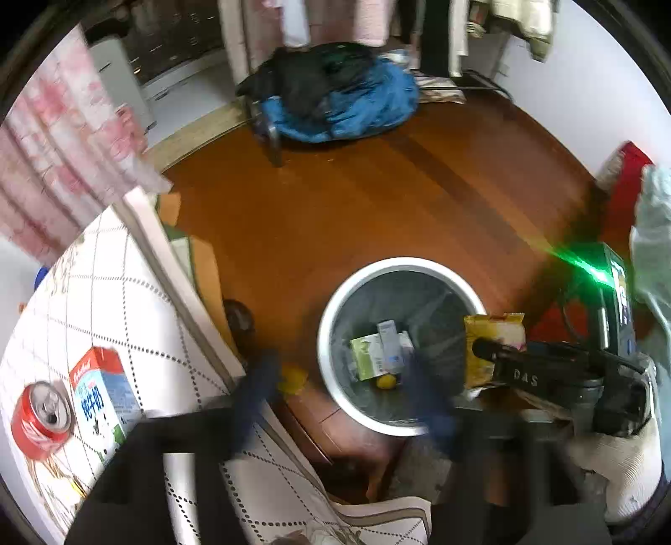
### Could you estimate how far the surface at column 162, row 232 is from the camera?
23.1 centimeters

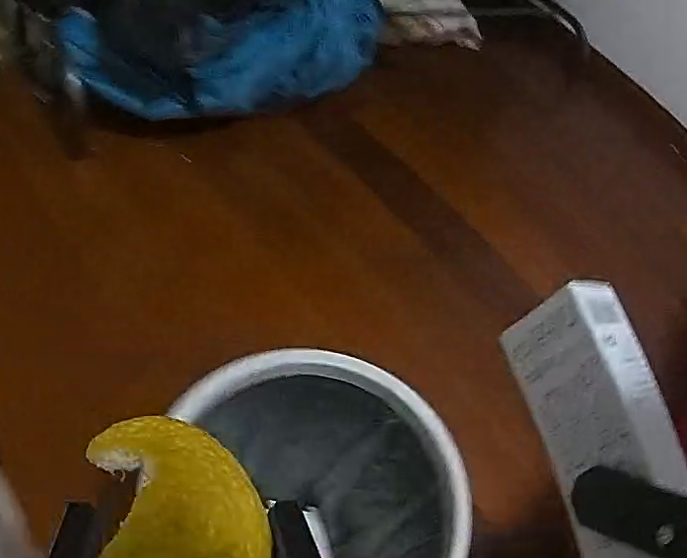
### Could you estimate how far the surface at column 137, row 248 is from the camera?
82.8 centimeters

